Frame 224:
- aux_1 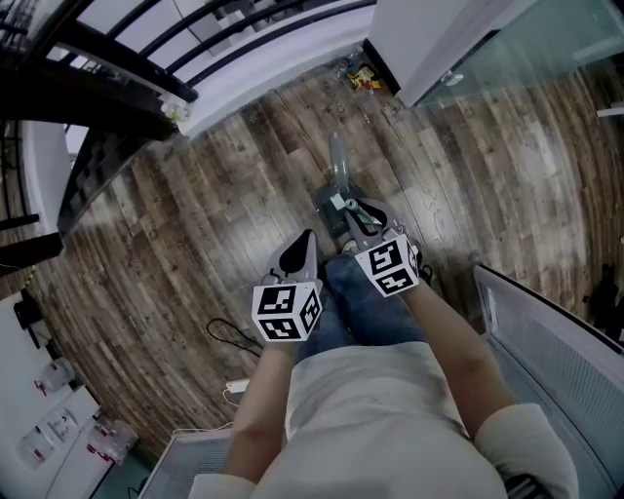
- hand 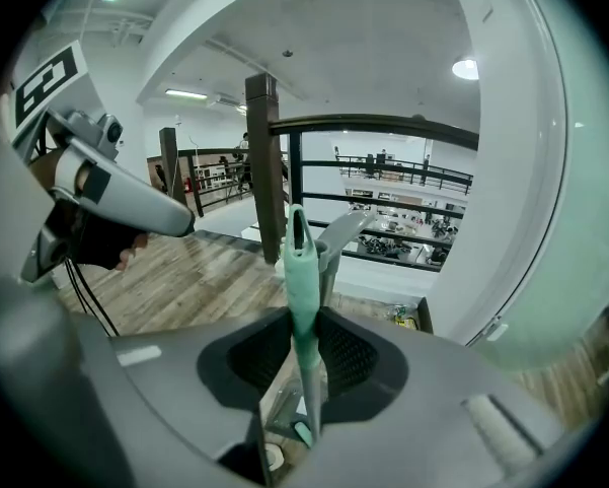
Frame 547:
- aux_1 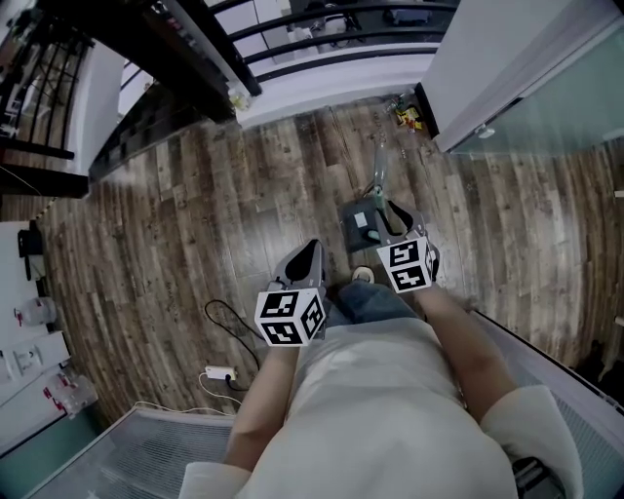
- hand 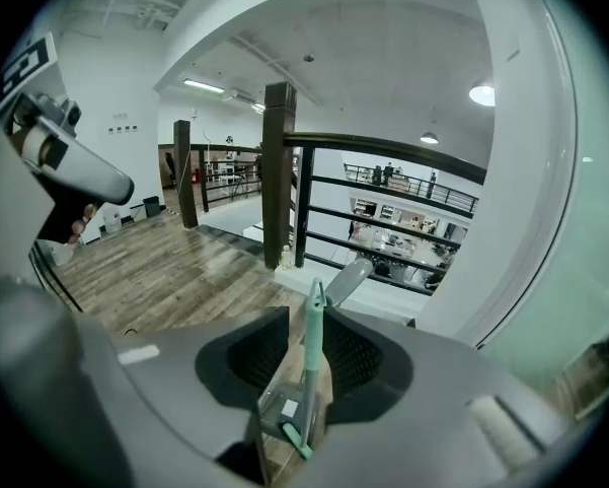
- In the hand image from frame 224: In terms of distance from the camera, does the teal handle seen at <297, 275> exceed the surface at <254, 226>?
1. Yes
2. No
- 2. No
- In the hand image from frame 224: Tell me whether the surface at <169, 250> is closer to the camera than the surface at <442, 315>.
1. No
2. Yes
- 1. No
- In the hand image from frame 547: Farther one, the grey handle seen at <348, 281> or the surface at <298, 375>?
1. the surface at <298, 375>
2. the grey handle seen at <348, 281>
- 1. the surface at <298, 375>
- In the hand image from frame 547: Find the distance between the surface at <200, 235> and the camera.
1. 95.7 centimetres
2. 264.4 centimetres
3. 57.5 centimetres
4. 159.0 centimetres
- 4. 159.0 centimetres
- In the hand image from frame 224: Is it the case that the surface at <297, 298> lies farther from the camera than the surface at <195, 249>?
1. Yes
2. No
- 2. No
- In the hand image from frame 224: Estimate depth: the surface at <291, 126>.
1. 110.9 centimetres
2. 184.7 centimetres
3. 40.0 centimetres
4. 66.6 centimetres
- 4. 66.6 centimetres
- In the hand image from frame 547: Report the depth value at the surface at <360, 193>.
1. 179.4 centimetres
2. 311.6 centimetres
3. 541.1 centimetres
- 3. 541.1 centimetres
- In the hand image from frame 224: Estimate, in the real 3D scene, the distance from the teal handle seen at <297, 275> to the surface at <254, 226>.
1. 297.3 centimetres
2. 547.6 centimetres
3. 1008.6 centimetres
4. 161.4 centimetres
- 1. 297.3 centimetres
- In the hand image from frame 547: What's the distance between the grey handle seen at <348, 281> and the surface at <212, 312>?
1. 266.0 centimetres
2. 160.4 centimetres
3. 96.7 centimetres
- 3. 96.7 centimetres
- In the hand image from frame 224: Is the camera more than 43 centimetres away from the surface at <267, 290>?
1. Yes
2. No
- 1. Yes
